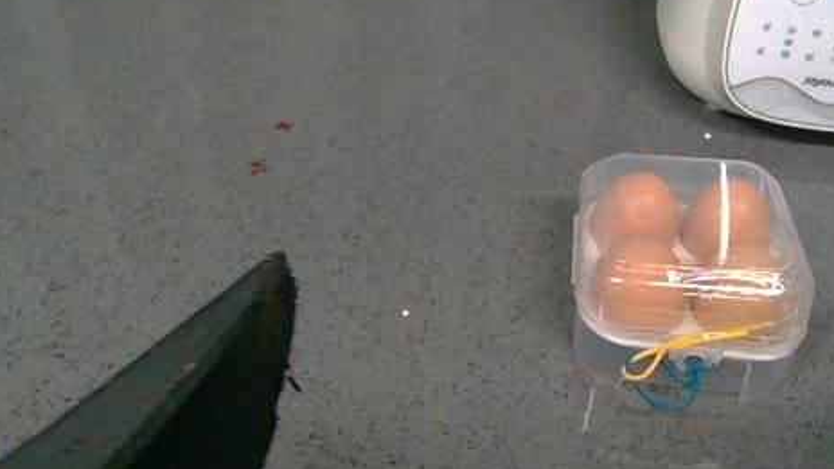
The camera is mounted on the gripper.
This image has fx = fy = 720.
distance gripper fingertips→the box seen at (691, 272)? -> I estimate 0.202 metres.
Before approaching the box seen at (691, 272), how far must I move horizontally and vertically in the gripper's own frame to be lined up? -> Move 0.065 metres to the right and 0.125 metres down.
